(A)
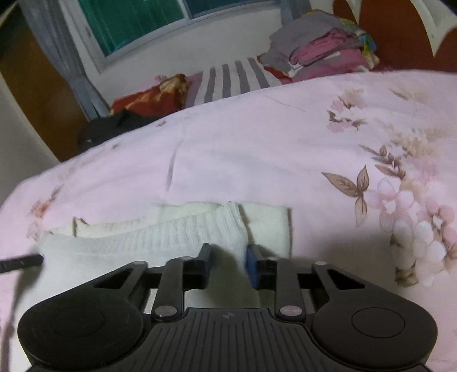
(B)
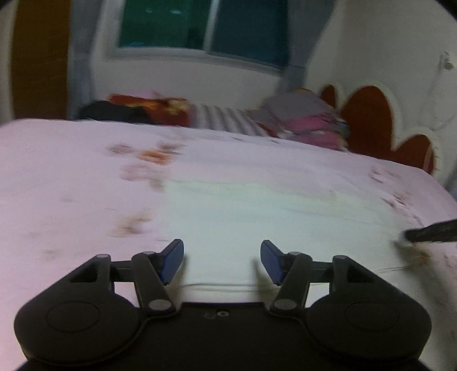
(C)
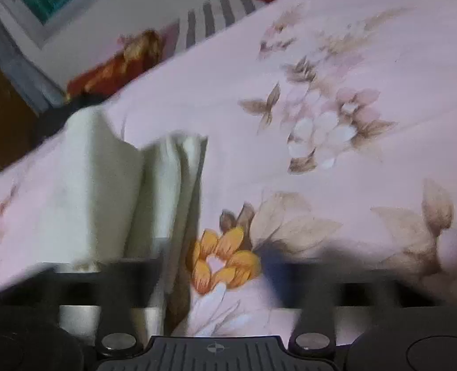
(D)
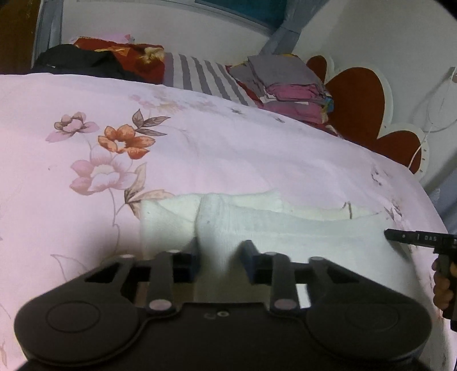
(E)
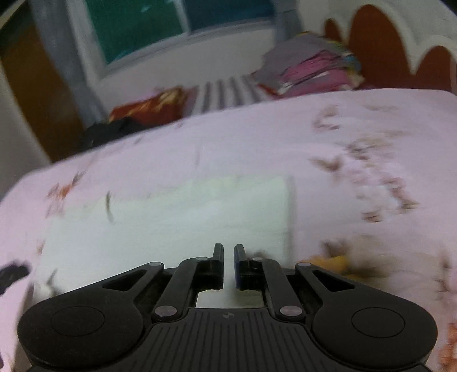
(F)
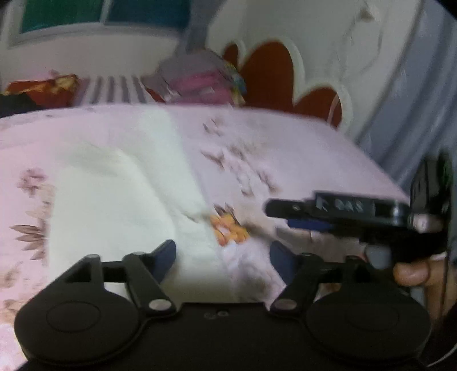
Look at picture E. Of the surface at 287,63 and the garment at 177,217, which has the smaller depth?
garment at 177,217

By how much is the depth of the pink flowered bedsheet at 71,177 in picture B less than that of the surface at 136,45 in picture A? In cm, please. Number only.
97.3

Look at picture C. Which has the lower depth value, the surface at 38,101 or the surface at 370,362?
surface at 370,362

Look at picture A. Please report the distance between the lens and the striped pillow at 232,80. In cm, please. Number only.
107.9

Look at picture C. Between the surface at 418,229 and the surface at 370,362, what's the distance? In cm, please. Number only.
13.0

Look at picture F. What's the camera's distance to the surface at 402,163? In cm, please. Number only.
60.8

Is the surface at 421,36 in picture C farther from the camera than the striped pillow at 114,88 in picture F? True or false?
false

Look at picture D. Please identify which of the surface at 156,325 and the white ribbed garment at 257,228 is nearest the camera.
surface at 156,325

